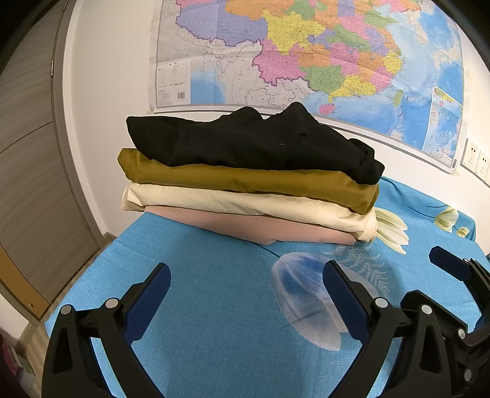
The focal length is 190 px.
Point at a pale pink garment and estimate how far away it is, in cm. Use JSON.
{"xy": [261, 227], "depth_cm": 25.3}
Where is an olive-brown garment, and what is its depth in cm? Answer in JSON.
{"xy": [245, 181], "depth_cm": 23.5}
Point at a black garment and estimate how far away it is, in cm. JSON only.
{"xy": [251, 144], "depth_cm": 22.7}
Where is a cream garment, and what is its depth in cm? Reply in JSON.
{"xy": [245, 204], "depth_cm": 24.3}
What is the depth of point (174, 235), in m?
0.265
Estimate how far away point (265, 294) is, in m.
0.199
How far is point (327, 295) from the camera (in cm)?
19.4
